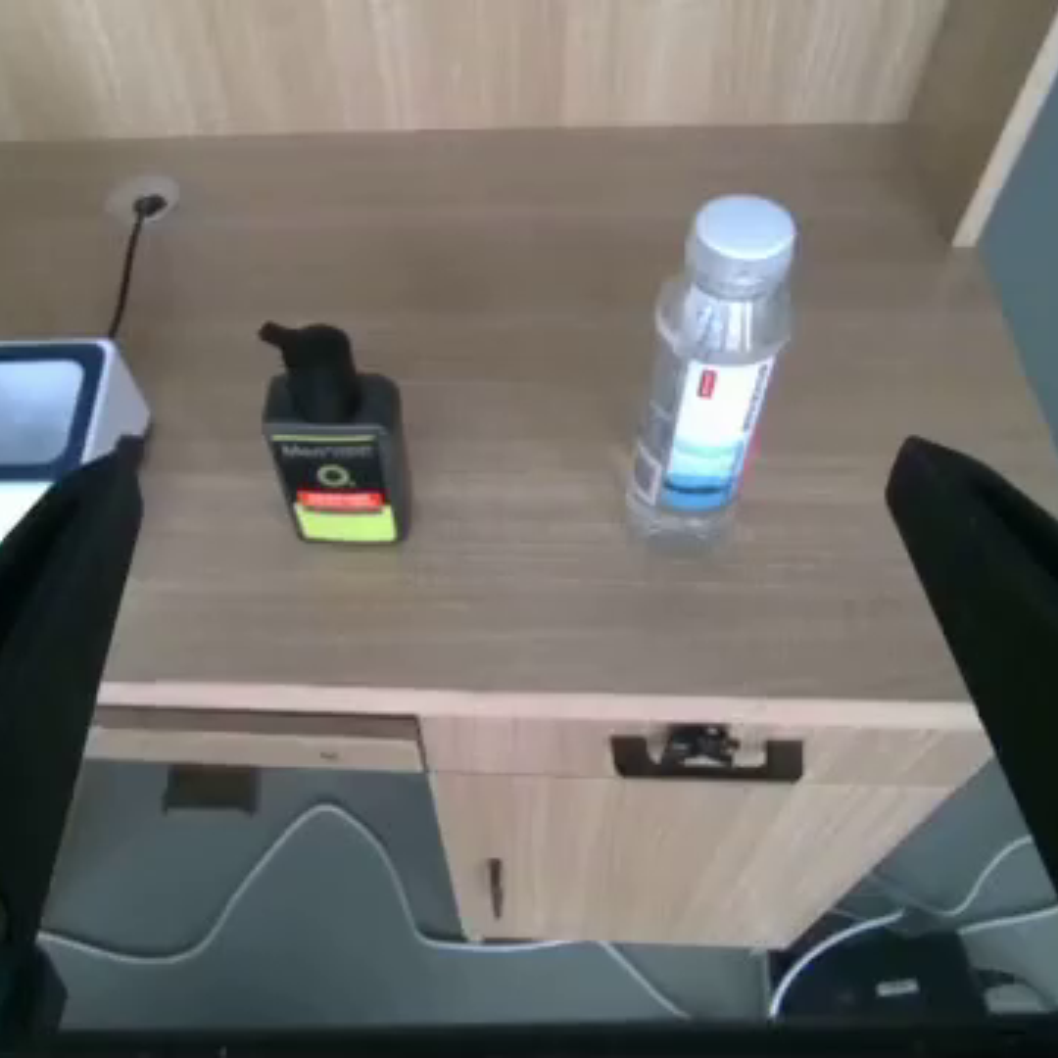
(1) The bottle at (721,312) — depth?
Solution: Looks like 35 centimetres.
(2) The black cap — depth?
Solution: Looks like 41 centimetres.
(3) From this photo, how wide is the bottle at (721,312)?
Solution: I'd say 5 centimetres.
